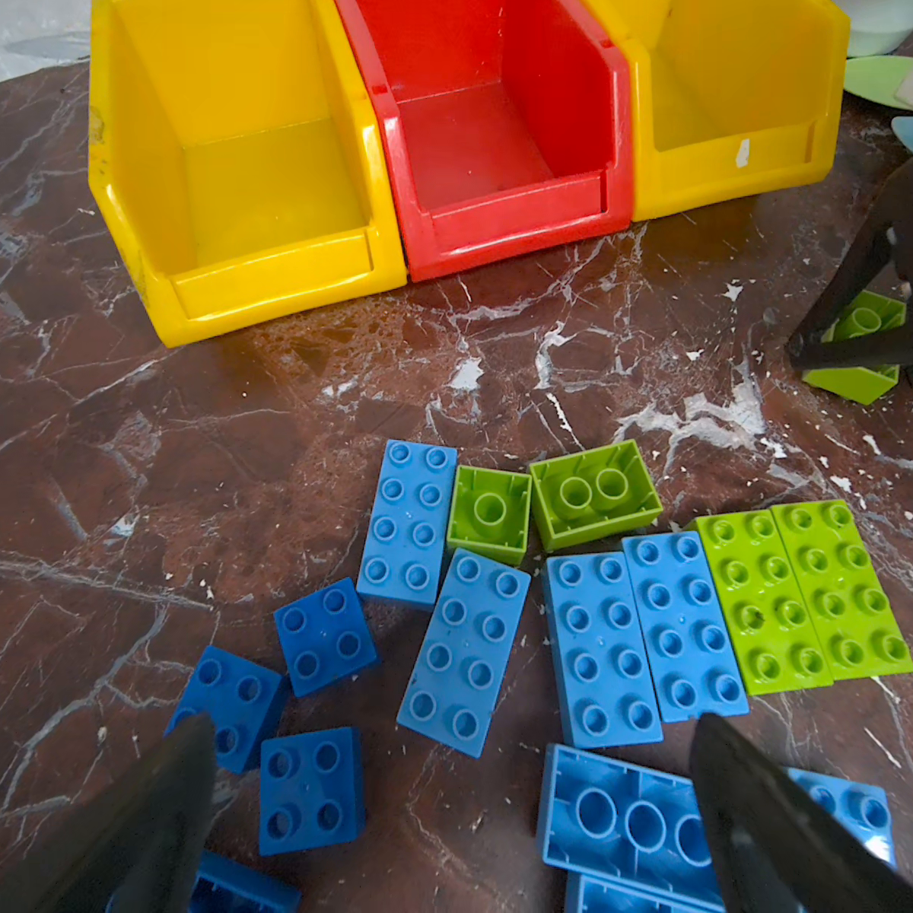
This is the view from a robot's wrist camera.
Prompt: Pulling the small green brick at 771,629 to centre it in the picture: is the trailing edge its left or right side?
Response: right

Prompt: Which way should the camera pan to push the long green brick at 862,641 further from the centre of the view, left or right?
Response: left

